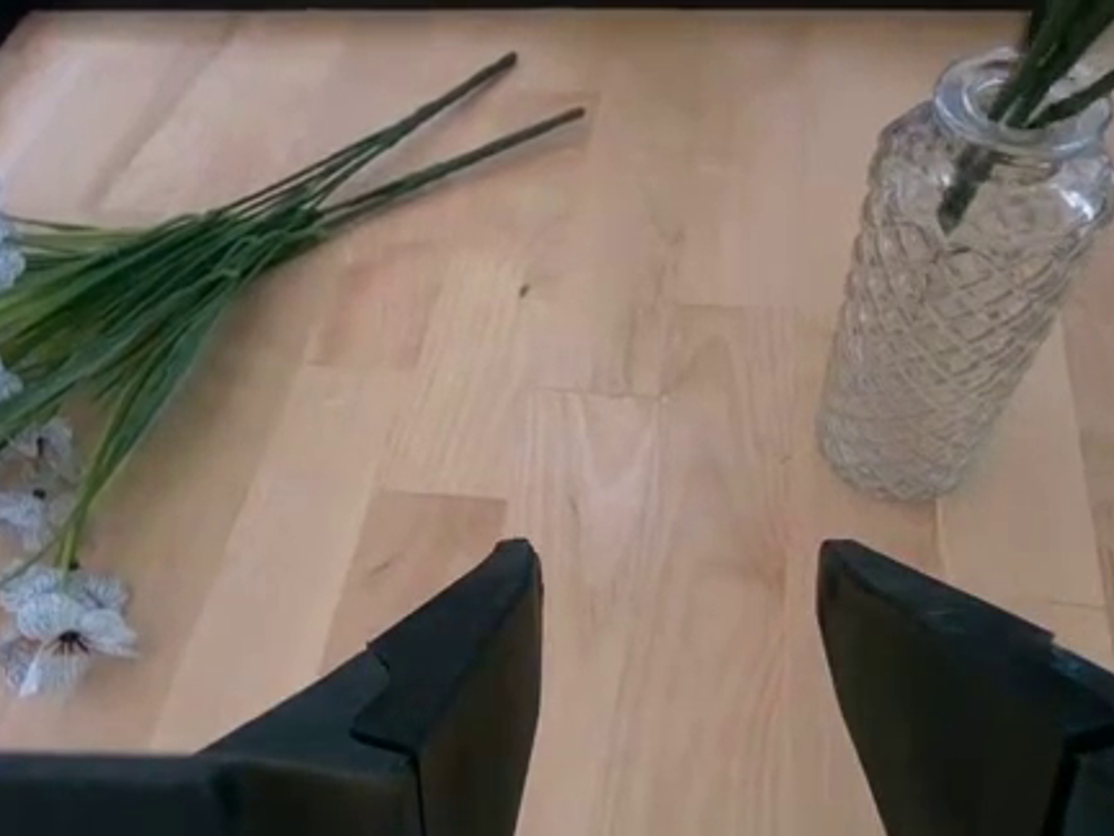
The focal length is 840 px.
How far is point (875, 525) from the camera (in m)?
0.266
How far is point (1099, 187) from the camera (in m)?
0.177
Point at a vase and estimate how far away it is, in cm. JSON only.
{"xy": [960, 279], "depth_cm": 18.9}
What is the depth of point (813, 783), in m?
0.228
